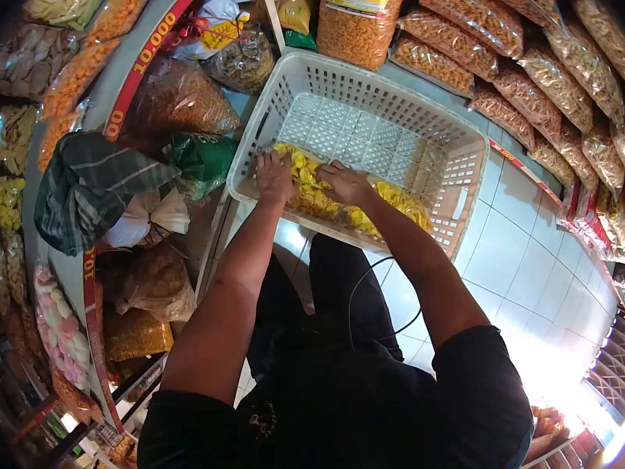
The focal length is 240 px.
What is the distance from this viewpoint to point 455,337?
0.243m

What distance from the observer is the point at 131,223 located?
1.273 feet

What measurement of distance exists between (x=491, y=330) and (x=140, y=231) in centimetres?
63.9

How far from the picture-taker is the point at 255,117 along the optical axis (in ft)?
1.694

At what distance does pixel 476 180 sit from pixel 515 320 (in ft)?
2.724

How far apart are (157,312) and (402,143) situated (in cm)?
90.5

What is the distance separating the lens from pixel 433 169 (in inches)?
28.33

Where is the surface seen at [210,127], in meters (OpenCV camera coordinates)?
(-0.262, -0.273, 0.534)

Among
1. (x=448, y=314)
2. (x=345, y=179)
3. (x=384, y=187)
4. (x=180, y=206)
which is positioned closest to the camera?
(x=448, y=314)

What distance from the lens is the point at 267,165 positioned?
552mm

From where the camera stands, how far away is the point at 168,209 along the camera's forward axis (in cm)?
42.5

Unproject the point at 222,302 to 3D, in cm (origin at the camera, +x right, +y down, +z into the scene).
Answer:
(-11.5, 8.7, 28.3)

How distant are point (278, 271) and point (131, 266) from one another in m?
0.457

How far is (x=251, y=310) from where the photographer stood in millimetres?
313

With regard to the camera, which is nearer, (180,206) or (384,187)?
(180,206)

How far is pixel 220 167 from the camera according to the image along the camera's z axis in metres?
0.495

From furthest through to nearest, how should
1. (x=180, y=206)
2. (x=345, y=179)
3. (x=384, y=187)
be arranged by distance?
(x=384, y=187), (x=345, y=179), (x=180, y=206)

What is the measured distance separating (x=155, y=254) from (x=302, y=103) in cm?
65.6

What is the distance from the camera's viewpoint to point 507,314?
31.40 inches

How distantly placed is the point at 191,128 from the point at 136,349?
0.666m

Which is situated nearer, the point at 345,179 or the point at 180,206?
the point at 180,206

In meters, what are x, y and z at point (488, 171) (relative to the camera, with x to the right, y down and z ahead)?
(0.686, -0.241, 0.729)
